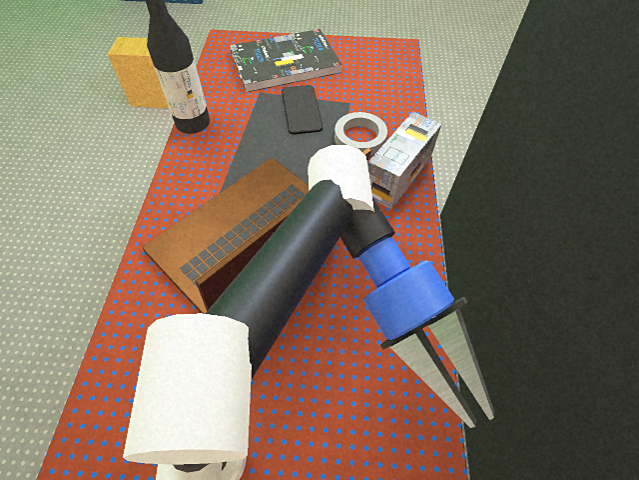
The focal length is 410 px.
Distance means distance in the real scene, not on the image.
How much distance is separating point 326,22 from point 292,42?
1.731 meters

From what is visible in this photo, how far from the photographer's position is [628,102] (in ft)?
2.122

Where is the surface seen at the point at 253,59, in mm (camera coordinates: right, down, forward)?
(-162, -441, 1014)

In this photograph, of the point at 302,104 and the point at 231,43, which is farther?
the point at 231,43

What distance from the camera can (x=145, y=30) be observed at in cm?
249.9

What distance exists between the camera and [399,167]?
0.726m

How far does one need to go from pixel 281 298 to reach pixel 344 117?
675mm

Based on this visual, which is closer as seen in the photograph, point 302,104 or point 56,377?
point 302,104

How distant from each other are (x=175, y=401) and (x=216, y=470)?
10.60 inches

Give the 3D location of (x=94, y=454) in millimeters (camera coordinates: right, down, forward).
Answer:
(-303, 288, 558)

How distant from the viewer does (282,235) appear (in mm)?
346

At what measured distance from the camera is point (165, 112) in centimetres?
209.3

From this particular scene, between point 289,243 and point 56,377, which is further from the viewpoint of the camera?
point 56,377

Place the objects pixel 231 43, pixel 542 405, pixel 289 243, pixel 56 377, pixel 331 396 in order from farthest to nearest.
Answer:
pixel 56 377
pixel 231 43
pixel 542 405
pixel 331 396
pixel 289 243

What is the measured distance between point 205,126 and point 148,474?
663 millimetres

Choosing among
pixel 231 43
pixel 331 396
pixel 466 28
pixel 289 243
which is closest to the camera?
pixel 289 243

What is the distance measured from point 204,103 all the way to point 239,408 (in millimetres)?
771

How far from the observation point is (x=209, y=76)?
3.322ft

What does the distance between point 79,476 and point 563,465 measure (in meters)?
0.798

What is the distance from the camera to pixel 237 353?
252mm

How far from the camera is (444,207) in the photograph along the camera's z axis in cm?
168.4

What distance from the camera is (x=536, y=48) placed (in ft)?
3.172

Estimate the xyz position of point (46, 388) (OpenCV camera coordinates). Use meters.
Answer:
(-0.888, 0.482, 1.349)
